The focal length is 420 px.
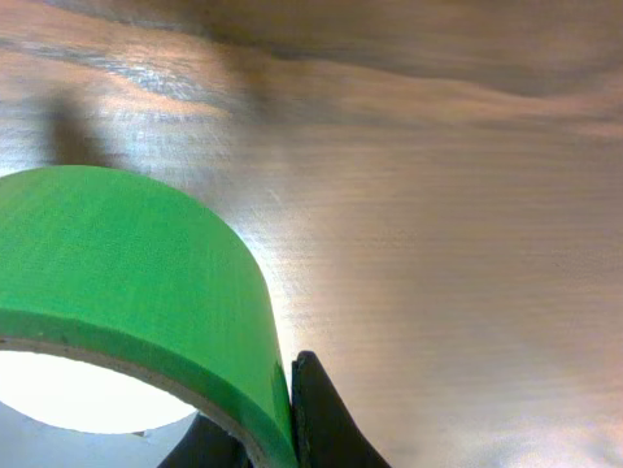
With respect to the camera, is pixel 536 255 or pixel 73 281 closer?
pixel 73 281

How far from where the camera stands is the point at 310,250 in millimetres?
178

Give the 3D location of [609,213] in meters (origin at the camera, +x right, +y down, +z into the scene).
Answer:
(0.137, -0.009, 0.209)

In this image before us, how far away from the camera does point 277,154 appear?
158mm

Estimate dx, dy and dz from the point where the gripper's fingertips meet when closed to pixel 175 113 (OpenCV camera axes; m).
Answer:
(-0.037, -0.077, 0.049)

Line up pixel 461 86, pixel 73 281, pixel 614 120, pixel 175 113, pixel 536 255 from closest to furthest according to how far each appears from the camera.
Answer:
pixel 73 281 → pixel 175 113 → pixel 461 86 → pixel 614 120 → pixel 536 255

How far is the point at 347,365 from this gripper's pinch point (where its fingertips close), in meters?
0.122

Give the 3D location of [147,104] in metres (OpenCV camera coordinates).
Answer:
(-0.057, -0.045, 0.140)

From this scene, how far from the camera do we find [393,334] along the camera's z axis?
0.209 metres

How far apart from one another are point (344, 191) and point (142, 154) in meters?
0.079

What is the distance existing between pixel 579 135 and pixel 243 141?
14.1 cm

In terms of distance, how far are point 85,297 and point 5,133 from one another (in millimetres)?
107

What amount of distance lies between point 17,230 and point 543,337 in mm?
245

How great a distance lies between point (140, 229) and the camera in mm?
84

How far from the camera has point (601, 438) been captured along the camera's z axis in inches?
11.20

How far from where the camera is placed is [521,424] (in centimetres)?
26.0

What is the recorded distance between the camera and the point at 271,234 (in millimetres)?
171

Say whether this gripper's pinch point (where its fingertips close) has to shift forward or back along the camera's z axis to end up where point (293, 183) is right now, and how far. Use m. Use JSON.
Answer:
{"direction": "forward", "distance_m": 0.070}

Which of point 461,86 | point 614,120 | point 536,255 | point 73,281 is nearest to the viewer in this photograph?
point 73,281

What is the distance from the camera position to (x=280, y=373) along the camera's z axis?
88 millimetres

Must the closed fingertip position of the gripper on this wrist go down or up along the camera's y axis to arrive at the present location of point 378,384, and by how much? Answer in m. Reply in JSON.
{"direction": "down", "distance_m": 0.042}

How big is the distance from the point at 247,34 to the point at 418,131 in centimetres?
7.5

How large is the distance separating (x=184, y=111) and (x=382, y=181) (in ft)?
0.267

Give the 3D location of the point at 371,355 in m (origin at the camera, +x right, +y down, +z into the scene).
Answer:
(0.029, 0.060, 0.211)

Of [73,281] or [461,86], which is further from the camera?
[461,86]

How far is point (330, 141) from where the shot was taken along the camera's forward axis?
0.529ft
